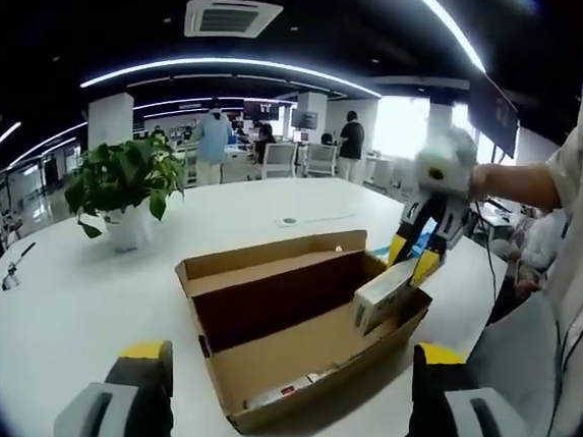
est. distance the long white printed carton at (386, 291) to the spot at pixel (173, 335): 12.0 in
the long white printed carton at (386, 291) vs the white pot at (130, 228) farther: the white pot
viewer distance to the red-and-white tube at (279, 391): 6.8 in
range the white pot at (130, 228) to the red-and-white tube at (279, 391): 20.1 in
